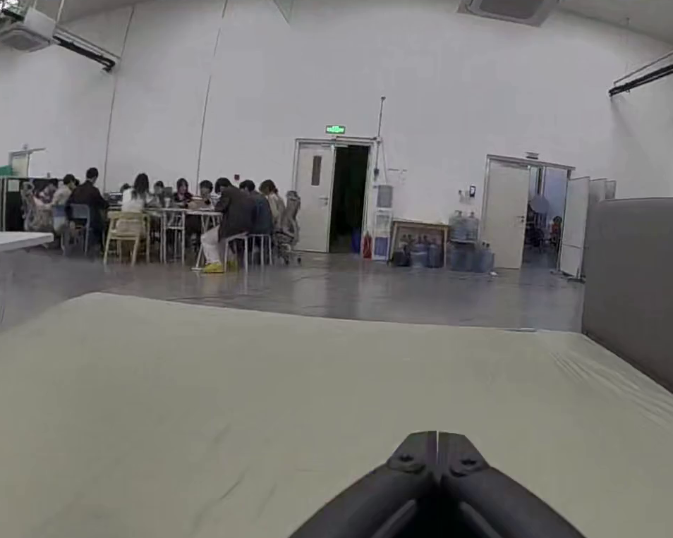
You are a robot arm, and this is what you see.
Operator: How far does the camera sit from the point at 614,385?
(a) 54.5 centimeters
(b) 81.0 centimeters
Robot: b
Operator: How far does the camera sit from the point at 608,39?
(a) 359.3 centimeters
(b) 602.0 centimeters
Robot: b
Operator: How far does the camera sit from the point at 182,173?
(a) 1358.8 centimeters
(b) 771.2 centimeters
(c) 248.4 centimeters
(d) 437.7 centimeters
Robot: b
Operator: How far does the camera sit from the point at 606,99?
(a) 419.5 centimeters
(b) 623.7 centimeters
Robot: b
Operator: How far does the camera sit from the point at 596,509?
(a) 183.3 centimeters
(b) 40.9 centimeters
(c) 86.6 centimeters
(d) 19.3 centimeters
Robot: b
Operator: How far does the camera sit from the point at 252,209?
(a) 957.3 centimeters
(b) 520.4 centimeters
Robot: b
